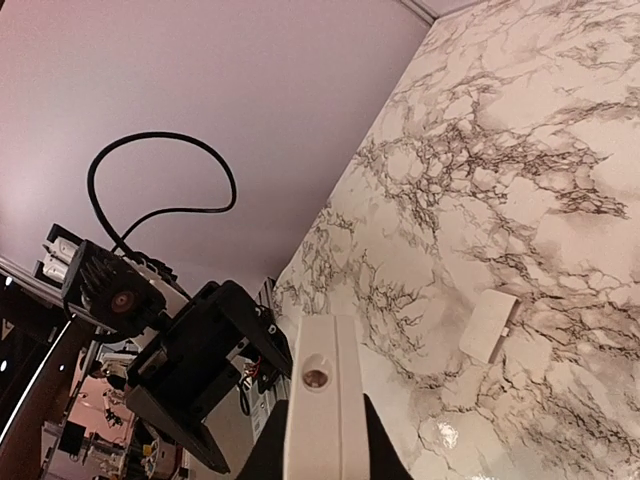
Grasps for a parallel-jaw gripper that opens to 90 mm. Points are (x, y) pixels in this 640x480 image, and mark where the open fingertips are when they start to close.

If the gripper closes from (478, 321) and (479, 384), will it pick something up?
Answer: No

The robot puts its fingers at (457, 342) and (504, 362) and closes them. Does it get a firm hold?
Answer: Yes

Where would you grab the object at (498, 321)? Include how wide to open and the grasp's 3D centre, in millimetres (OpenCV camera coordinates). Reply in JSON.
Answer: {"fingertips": [[466, 316], [521, 339]], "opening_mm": 61, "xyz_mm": [140, 69, 236]}

